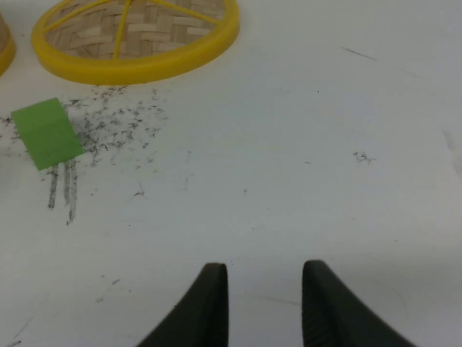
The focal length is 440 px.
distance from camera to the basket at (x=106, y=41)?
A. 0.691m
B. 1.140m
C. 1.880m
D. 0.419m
D
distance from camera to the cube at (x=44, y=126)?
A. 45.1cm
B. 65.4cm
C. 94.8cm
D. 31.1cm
D
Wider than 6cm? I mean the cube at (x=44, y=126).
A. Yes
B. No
B
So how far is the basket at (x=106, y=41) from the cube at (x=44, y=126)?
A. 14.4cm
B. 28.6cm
A
